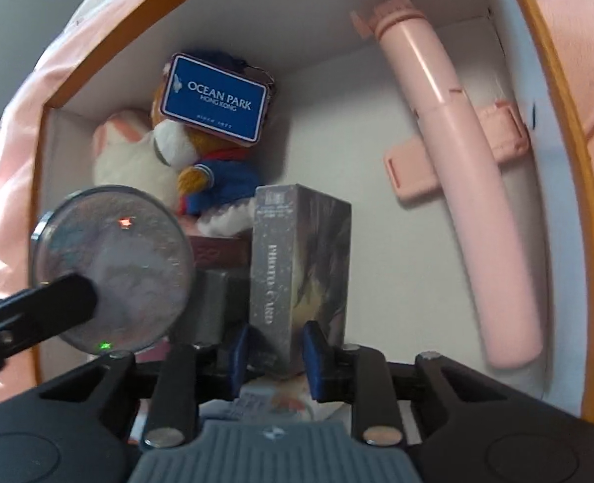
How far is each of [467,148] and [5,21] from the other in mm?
1497

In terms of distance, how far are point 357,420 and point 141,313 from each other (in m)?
0.102

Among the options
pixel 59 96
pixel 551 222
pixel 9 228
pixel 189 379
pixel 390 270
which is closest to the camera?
pixel 189 379

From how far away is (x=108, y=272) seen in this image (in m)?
0.128

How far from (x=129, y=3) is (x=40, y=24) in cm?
117.1

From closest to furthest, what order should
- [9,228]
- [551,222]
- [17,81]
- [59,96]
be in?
[551,222], [59,96], [9,228], [17,81]

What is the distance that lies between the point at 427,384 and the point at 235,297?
0.107m

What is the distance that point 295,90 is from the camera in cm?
23.0

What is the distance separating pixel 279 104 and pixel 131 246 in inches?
5.86

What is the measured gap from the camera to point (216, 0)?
15.4 centimetres

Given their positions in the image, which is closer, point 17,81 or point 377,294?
point 377,294

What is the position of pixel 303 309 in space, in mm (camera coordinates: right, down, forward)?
(3, 31, 167)

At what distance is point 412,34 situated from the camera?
14.6cm

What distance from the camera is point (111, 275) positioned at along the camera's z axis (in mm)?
129

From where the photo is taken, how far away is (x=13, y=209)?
24.7cm

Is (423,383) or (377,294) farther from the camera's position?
(377,294)

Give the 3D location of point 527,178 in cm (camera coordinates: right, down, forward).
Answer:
(11.1, -3.0, 15.3)

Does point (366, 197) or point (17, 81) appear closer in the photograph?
point (366, 197)

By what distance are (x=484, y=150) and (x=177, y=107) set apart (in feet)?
0.491

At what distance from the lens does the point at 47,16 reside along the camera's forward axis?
95.6cm

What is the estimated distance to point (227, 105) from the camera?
0.196 m

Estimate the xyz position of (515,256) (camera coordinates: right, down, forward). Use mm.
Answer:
(90, 6, 133)

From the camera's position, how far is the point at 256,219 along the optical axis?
0.569ft
